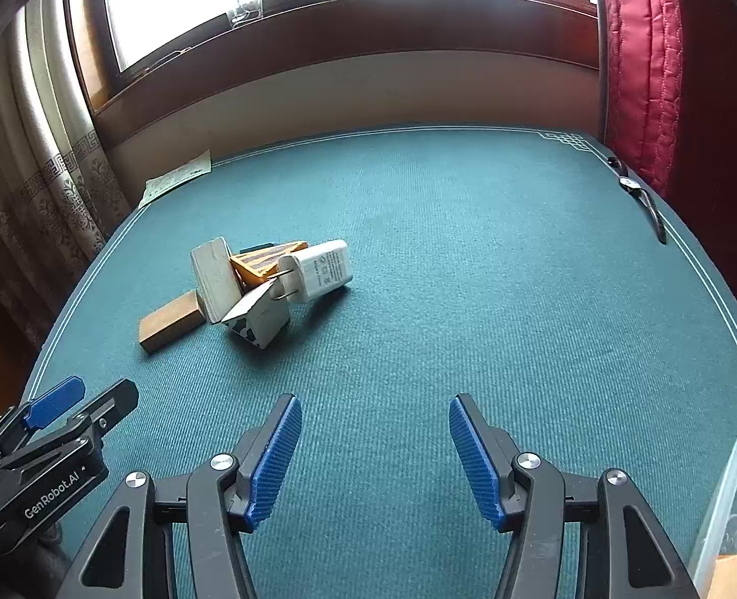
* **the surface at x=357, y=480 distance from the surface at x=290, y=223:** 9.0 inches
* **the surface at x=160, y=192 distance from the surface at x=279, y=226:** 12.9 inches
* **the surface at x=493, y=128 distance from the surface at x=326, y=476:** 18.8 inches
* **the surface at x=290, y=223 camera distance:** 11.2 inches
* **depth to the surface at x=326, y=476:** 5.3 inches
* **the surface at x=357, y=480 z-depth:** 5.1 inches
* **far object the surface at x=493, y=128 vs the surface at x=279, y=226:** the surface at x=493, y=128
